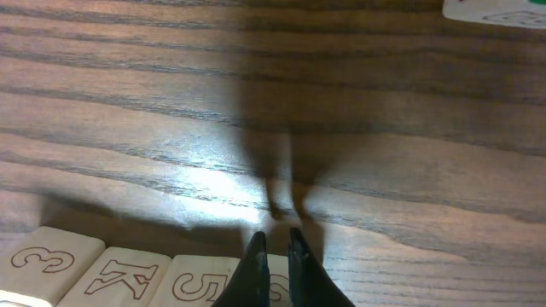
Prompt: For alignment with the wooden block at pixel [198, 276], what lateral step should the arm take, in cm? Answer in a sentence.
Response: To line the gripper up with the wooden block at pixel [198, 276], it needs to move 2.8 cm to the left.

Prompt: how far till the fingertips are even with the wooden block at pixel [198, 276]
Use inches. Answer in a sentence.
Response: Along the gripper's pointing direction, the wooden block at pixel [198, 276] lies ahead of the fingertips by 0.2 in.

